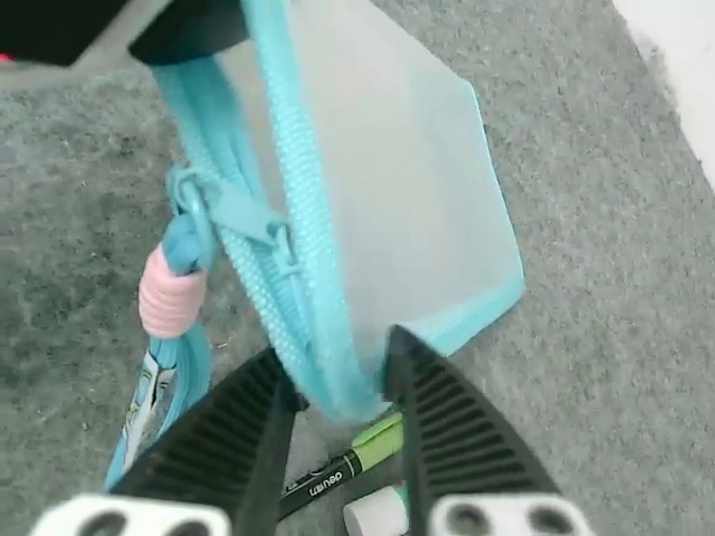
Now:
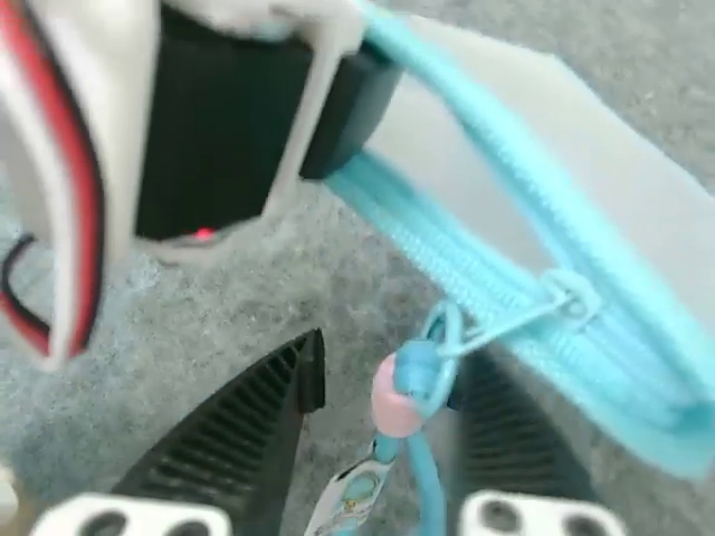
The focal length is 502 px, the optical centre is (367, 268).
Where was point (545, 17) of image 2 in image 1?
out of view
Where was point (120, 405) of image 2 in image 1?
out of view
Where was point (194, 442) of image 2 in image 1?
on the gripper
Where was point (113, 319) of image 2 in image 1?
out of view
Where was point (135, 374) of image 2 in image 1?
out of view
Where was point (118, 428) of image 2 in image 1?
out of view
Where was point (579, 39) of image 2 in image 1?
out of view
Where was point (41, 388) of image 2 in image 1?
out of view
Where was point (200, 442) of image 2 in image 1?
on the gripper
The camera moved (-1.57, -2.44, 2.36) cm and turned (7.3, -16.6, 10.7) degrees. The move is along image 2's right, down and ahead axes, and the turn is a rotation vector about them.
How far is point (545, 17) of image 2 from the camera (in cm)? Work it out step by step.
Same point in image 1: out of view, so can't triangulate
Estimated depth ~ 29.5 cm
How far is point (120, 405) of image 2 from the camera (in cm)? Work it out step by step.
Same point in image 1: out of view, so can't triangulate
Estimated depth ~ 20.1 cm
